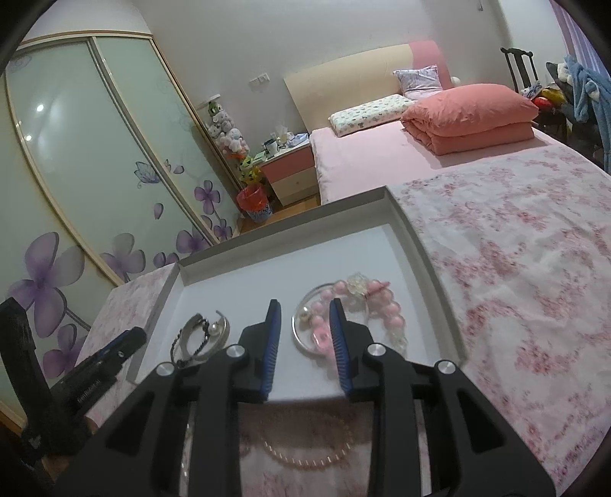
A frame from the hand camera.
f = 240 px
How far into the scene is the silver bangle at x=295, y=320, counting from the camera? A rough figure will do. Approx. 205mm
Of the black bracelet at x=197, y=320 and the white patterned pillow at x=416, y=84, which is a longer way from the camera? The white patterned pillow
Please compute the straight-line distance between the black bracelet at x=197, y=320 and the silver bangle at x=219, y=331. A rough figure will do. Approx. 46mm
